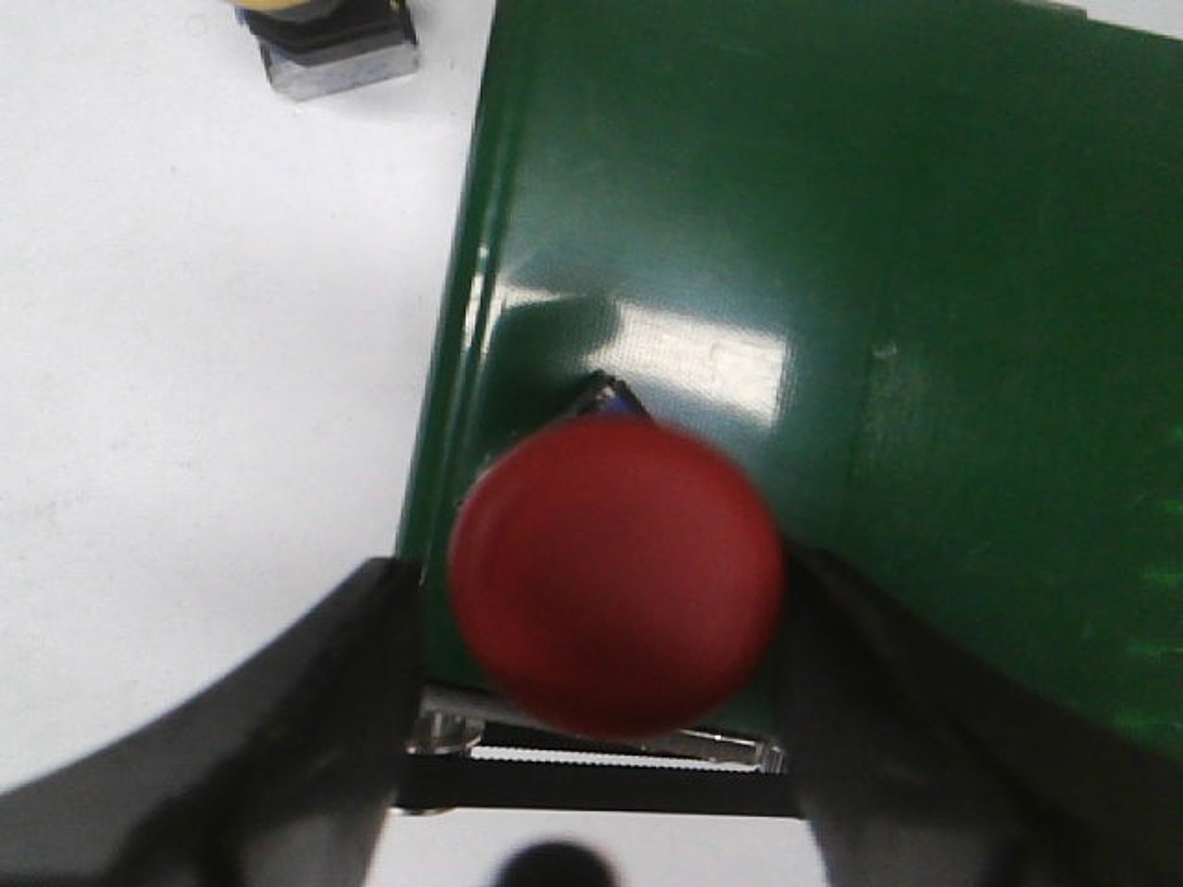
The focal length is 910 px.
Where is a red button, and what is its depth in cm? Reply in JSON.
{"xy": [618, 577], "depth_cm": 10.6}
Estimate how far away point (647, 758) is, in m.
0.20
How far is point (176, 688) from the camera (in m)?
0.25
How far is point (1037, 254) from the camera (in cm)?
17.9
